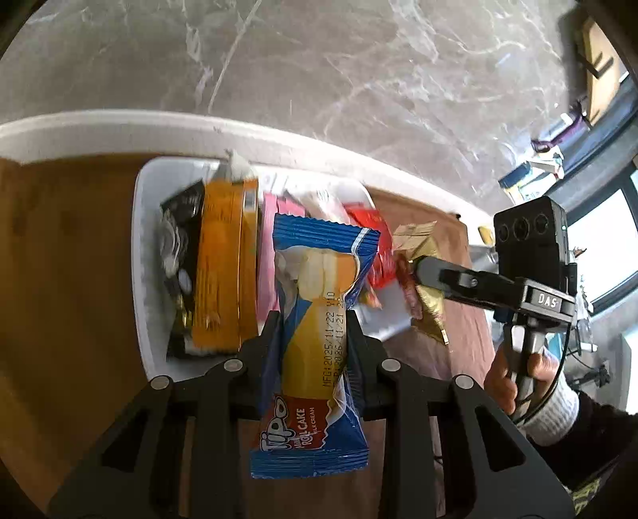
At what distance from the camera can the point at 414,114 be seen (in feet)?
0.812

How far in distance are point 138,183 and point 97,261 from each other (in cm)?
7.9

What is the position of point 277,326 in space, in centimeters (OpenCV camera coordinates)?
(-1.4, 2.9, 10.3)

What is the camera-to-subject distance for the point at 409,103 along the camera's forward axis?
22.8cm

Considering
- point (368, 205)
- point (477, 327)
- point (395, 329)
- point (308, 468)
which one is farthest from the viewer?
point (477, 327)

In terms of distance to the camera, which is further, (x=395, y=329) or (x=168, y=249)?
(x=395, y=329)

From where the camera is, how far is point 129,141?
0.166m

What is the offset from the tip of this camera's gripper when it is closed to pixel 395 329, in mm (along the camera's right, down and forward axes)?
(95, 45, 126)

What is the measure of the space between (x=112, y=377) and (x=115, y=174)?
19.5 centimetres

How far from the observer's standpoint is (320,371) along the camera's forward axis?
95 mm

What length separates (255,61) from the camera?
0.153m

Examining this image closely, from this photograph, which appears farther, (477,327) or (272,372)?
(477,327)

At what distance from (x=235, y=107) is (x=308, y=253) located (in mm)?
182

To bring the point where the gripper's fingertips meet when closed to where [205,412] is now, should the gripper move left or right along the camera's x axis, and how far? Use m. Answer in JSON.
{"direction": "left", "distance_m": 0.028}

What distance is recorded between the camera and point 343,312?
0.340ft

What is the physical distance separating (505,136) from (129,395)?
1.947 ft

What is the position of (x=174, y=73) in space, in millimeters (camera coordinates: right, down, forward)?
(-102, -137, 126)

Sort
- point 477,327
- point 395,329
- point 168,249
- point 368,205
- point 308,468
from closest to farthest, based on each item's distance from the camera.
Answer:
point 308,468, point 168,249, point 395,329, point 368,205, point 477,327

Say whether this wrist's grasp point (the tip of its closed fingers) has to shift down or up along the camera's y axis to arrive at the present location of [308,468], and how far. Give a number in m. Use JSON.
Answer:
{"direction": "down", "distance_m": 0.051}

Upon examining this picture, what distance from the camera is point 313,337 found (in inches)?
3.91

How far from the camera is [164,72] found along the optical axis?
12.1 cm

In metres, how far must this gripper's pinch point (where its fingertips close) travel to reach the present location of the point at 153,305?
0.117

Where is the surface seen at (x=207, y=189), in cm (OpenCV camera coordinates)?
(-8.5, -5.6, 18.8)

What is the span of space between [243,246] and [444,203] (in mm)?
520

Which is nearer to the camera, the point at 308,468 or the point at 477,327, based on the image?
the point at 308,468

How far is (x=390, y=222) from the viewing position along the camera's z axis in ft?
1.341

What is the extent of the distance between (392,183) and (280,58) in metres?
0.302
